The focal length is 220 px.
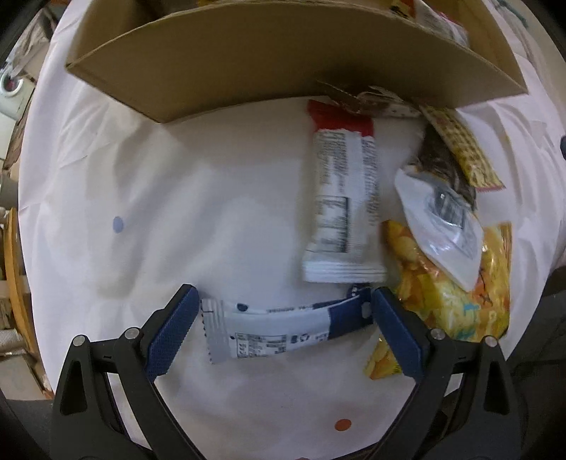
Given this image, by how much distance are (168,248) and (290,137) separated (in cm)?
9.3

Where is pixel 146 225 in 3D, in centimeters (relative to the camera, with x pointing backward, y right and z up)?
(-10.8, -8.0, 0.1)

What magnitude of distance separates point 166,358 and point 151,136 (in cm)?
12.7

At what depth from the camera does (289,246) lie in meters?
0.111

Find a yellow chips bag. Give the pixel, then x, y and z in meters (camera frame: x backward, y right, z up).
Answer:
(456, 293), at (-0.071, 0.077, -0.030)

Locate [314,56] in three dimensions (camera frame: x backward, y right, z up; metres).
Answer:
(-0.071, 0.013, 0.072)

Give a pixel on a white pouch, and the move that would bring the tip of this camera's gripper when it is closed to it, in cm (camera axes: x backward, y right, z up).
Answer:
(439, 226), offset (5.3, 6.8, 3.5)

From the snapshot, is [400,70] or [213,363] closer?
[400,70]

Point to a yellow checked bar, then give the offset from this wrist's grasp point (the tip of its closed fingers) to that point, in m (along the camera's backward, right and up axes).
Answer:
[460,149], offset (0.036, 0.108, 0.082)

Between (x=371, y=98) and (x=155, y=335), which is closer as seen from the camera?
(x=155, y=335)

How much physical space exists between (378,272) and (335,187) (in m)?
0.048

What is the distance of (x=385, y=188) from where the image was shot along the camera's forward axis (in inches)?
4.60

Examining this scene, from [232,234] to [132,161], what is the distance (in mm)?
85

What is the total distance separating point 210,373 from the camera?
9.7 cm

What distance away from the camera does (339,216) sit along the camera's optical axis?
0.327ft

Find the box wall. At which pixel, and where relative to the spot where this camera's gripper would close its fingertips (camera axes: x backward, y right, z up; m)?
[247,59], offset (0.062, -0.015, 0.103)

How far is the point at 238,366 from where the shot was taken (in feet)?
0.324

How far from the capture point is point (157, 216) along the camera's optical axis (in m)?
0.109

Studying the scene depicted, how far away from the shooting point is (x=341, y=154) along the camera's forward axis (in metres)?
0.103

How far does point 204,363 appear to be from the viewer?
9.9 centimetres
